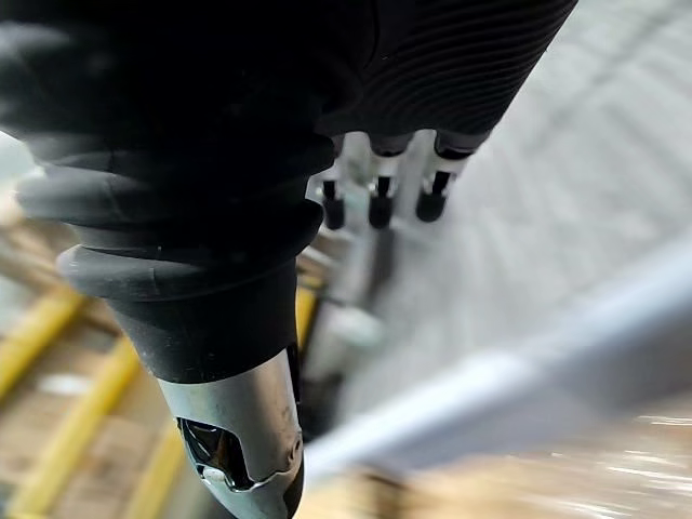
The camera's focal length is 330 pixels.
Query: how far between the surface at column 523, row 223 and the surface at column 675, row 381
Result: Around 91.3 cm.
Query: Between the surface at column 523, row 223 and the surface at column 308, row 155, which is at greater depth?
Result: I'd go with the surface at column 523, row 223.
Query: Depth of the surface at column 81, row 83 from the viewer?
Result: It's about 4.1 cm away.
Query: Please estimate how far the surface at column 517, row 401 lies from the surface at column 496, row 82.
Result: Around 10.4 cm.
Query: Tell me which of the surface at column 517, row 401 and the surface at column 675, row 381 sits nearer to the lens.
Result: The surface at column 675, row 381 is nearer.
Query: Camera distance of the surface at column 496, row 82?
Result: Its depth is about 7.8 cm.
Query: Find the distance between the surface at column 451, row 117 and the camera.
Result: 8.7 cm from the camera.
